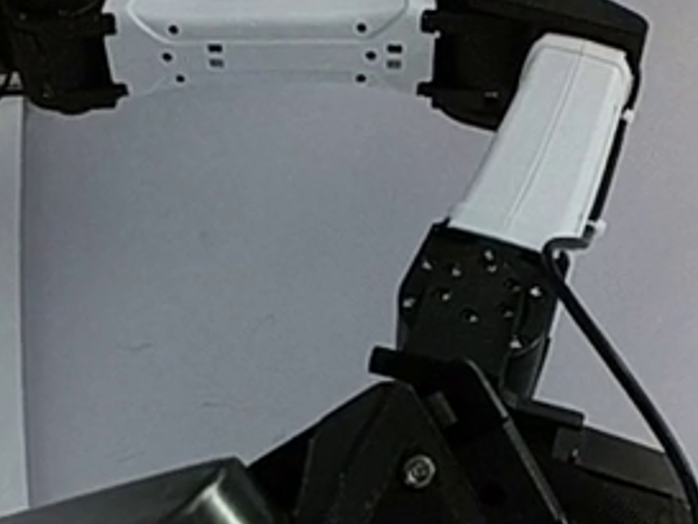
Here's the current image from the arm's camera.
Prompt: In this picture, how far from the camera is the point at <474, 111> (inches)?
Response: 20.5 in

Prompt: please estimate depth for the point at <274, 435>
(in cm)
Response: 78.2 cm

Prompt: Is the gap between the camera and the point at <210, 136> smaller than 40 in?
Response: yes

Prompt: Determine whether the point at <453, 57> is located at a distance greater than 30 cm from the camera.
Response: yes

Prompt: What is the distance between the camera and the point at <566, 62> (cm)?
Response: 44.9 cm

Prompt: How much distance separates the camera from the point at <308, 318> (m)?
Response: 0.754 m

